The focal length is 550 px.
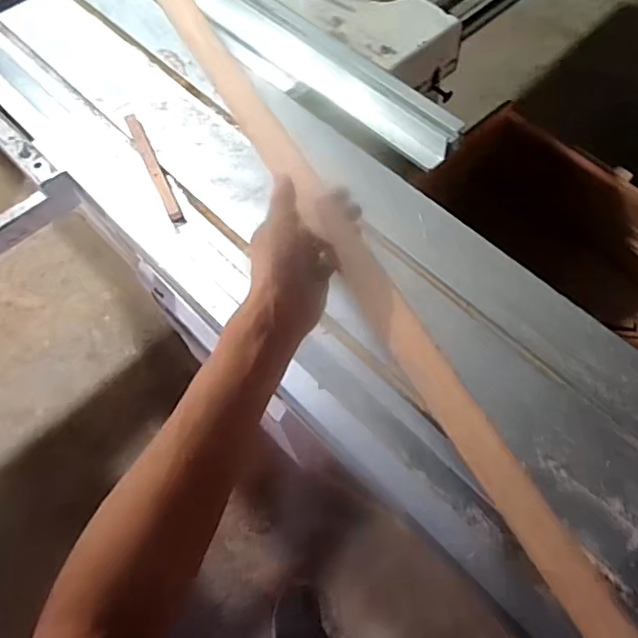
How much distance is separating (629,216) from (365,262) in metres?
1.172

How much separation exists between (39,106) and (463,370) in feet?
2.992

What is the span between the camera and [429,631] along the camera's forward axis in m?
1.408

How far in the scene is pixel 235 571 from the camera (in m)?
1.505

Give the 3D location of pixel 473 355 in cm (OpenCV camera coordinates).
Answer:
(21.0, 4.9, 72.2)

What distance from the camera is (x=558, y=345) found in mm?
758

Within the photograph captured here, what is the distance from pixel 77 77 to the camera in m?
1.087

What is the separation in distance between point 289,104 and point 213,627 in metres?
1.272

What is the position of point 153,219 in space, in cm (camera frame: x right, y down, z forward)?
(-25.9, -15.9, 89.0)

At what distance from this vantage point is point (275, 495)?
5.115 feet

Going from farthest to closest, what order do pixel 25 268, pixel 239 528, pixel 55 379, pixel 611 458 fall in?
pixel 25 268 > pixel 55 379 > pixel 239 528 > pixel 611 458

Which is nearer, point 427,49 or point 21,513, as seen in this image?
point 427,49

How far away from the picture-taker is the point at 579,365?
2.424 ft

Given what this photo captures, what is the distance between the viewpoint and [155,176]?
93.3 centimetres

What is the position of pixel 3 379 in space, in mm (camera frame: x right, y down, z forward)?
(-949, 181, 1761)

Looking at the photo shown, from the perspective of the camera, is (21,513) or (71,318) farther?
(71,318)

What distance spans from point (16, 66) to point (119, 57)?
0.652ft

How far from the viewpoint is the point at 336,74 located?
3.265 feet

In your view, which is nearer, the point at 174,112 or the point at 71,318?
the point at 174,112

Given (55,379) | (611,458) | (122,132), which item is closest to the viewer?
(611,458)

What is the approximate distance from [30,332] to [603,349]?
171.9 cm

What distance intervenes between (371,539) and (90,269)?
4.193 feet

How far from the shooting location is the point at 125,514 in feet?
1.202
